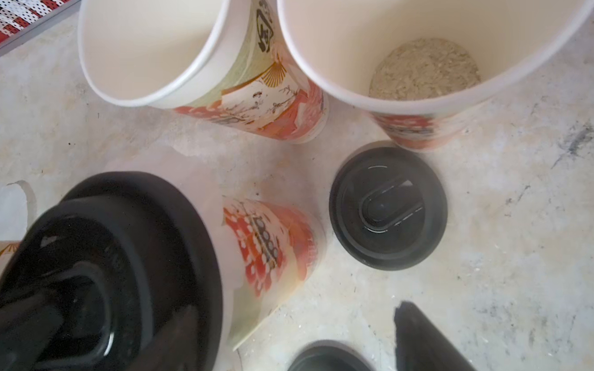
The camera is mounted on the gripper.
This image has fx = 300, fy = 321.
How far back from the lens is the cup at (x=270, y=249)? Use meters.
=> 0.146 m
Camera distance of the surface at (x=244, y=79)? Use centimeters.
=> 13.9 cm
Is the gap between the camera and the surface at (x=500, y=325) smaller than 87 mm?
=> Nope
